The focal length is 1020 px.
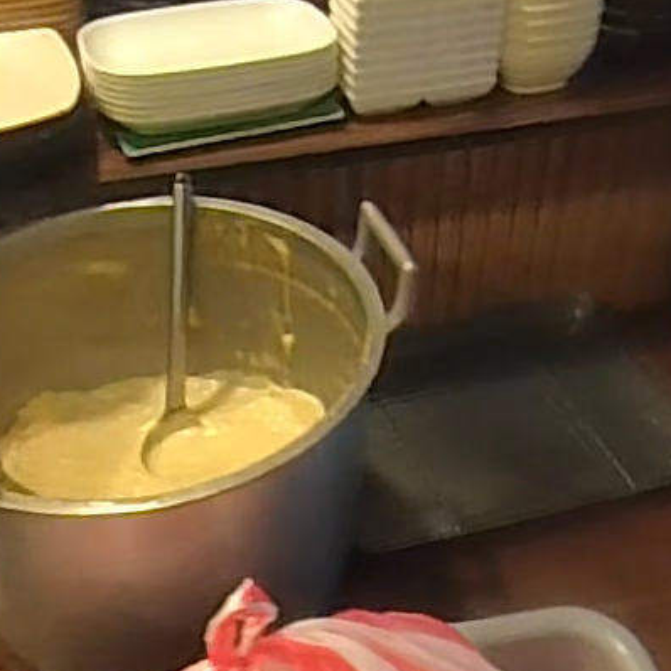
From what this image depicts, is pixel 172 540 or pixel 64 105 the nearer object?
pixel 172 540

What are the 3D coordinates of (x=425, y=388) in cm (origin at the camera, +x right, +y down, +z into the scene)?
(9.4, 5.6, 107.1)

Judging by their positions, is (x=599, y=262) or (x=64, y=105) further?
(x=599, y=262)

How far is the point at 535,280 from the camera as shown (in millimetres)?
1584

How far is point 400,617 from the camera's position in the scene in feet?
1.755

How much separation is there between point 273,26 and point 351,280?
28.4 centimetres

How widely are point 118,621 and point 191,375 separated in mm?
287

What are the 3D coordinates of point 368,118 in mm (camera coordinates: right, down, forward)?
(30, -200, 963)

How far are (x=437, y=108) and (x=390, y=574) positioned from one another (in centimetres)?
43.3

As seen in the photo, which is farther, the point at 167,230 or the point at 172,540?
the point at 167,230

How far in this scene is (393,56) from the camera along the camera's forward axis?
931mm

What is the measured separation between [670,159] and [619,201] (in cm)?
9.0

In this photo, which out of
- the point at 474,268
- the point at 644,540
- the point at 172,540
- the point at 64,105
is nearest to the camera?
the point at 172,540

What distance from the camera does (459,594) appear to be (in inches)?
34.06

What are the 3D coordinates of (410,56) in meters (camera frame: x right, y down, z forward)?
(0.067, -0.250, 0.938)

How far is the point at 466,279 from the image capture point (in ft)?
5.084

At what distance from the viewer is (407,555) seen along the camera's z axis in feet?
2.956

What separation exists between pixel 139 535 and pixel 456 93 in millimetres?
510

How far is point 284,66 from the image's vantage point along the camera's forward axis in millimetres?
928

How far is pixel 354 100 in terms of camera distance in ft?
3.124

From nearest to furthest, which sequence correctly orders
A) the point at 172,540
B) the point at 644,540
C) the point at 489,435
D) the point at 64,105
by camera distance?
the point at 172,540, the point at 64,105, the point at 644,540, the point at 489,435

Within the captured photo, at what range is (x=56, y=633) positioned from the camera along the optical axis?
0.774 meters

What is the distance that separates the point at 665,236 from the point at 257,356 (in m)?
0.846
